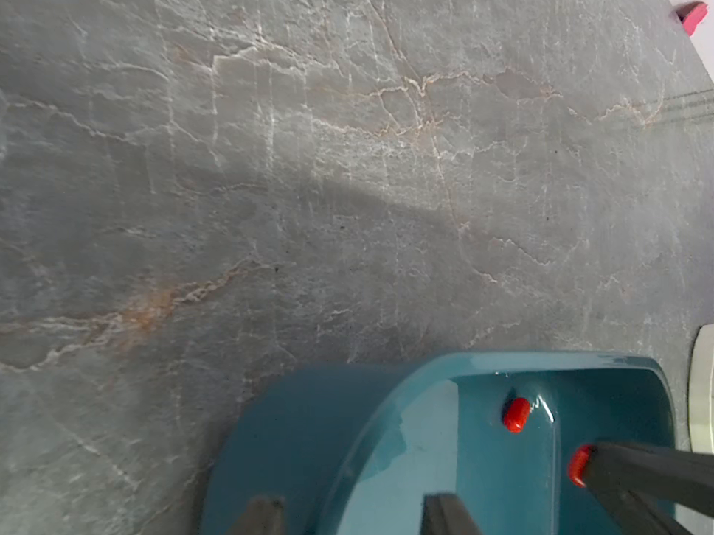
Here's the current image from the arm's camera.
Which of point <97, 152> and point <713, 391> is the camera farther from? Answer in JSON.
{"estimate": "point <713, 391>"}

